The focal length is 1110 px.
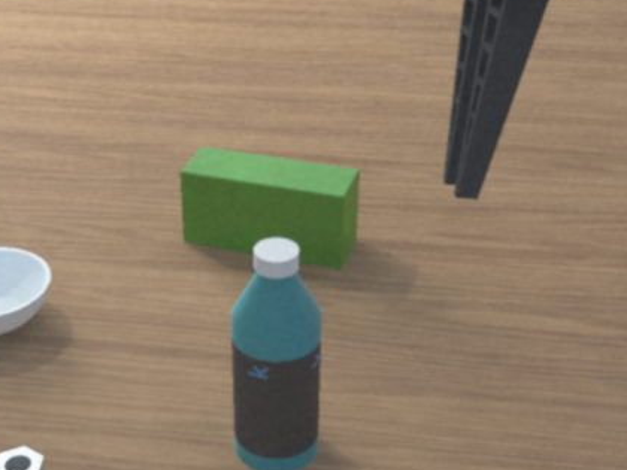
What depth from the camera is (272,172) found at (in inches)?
40.43

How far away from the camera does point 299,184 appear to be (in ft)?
3.31

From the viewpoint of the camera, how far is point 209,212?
1.04m

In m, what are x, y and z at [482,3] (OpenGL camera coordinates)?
(0.066, 0.091, -0.440)

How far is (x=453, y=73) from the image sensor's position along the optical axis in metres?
1.43

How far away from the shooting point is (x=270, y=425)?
77.3 centimetres

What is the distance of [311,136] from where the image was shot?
49.95 inches

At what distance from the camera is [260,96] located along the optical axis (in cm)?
136.3

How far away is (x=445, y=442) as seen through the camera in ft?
2.73

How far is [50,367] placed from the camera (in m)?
0.90
